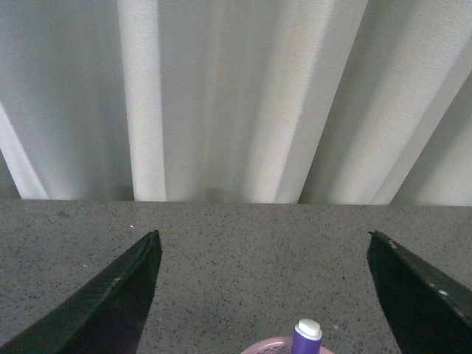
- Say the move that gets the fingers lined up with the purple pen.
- Right by 2.9 centimetres, then down by 7.7 centimetres
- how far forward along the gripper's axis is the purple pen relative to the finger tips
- About 1.5 centimetres
